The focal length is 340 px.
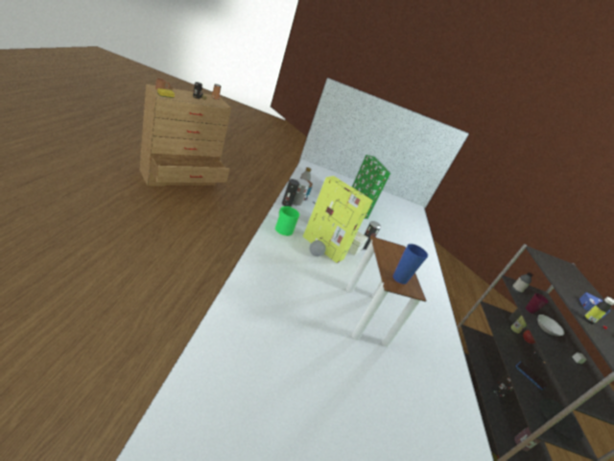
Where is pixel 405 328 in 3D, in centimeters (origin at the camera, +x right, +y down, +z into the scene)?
(34.9, 34.9, 122.0)

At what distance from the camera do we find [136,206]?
105.66 inches

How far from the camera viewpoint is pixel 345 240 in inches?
53.41

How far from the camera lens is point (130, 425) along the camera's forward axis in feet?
4.779

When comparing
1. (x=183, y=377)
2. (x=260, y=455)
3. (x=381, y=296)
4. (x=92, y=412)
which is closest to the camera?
(x=260, y=455)

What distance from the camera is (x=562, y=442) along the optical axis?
1.519m

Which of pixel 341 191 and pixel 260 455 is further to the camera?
pixel 341 191

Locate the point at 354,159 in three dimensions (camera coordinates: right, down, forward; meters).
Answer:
(0.303, -0.450, 2.195)

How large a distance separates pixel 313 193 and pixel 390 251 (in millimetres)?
819

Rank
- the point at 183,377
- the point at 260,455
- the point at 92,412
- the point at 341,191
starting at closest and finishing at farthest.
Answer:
the point at 260,455 → the point at 183,377 → the point at 341,191 → the point at 92,412

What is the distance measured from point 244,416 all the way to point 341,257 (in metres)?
0.750

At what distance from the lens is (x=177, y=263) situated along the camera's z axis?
232.0cm

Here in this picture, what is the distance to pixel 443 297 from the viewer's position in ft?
4.808

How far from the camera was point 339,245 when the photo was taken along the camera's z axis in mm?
1383

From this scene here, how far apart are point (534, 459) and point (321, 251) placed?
150.6cm

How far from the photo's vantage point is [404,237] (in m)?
1.806

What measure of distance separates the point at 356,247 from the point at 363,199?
0.278 m

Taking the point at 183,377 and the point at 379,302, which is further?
the point at 379,302

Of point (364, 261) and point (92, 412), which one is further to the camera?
point (92, 412)

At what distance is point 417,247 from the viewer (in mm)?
1005

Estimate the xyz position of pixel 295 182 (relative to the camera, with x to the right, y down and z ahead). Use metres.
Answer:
(-0.056, -0.220, 1.597)

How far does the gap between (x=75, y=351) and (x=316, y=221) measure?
1.307 meters

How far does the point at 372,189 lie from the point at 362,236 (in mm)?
328
